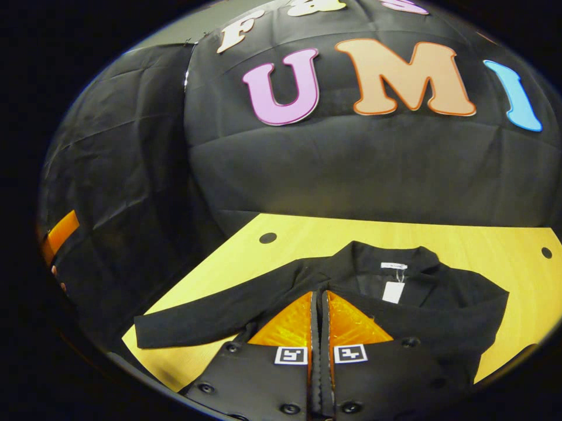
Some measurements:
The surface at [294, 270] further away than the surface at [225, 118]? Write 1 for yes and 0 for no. 0
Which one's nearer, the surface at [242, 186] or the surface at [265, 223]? surface at [265, 223]
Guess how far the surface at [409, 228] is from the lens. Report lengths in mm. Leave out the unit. 448
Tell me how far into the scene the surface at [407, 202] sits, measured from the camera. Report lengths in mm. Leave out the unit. 481
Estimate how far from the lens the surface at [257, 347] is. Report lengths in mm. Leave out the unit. 66
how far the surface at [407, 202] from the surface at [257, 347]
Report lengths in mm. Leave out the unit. 574
